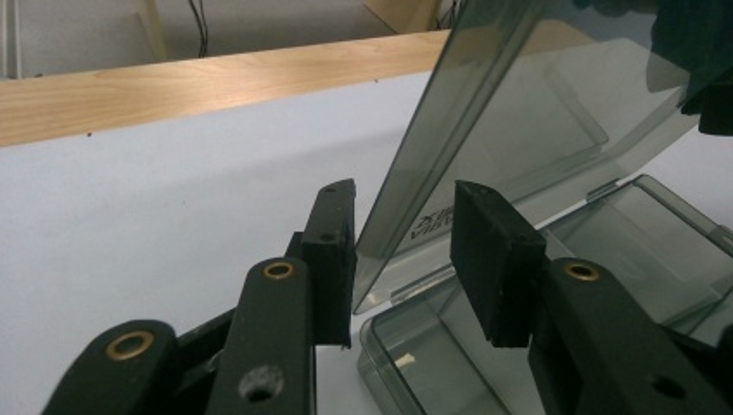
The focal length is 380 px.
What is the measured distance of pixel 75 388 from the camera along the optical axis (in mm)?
50

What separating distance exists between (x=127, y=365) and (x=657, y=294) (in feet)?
0.719

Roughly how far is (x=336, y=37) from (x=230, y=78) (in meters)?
1.426

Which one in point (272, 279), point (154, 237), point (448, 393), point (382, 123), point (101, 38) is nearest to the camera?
point (272, 279)

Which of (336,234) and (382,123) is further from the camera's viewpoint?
(382,123)

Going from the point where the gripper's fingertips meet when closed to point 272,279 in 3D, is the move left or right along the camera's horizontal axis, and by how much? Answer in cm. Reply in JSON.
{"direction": "left", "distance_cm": 2.7}

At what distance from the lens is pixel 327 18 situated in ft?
5.506

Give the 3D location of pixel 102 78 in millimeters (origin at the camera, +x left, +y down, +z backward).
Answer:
(198, -97, -279)

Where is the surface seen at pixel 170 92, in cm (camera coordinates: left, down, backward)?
(14.9, -8.8, -28.4)

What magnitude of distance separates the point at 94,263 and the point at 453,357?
0.542ft

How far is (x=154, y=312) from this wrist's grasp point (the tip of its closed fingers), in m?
0.117

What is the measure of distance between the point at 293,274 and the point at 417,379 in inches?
4.39

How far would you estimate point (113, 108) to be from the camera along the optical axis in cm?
26.1

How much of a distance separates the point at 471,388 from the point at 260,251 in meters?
0.114

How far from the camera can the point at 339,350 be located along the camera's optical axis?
0.528ft

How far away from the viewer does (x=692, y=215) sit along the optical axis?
7.99 inches

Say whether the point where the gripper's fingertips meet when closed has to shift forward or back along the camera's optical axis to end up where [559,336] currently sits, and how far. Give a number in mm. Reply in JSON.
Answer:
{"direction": "back", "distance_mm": 43}

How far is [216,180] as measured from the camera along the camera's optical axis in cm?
20.8

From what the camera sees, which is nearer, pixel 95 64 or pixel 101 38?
pixel 95 64

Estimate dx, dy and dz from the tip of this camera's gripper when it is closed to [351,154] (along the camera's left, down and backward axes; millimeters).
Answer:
(19, -36, -131)

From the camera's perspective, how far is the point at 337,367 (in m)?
0.156

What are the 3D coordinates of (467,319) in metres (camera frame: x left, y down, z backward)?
(-0.043, 0.048, -0.161)

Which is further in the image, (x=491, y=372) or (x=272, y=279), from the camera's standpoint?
(x=491, y=372)

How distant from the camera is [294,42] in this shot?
1509 mm

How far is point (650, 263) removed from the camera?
18.1 centimetres

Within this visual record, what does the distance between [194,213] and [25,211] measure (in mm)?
75

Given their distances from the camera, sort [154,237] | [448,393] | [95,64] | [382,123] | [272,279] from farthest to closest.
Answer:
[95,64] > [382,123] > [154,237] > [448,393] > [272,279]
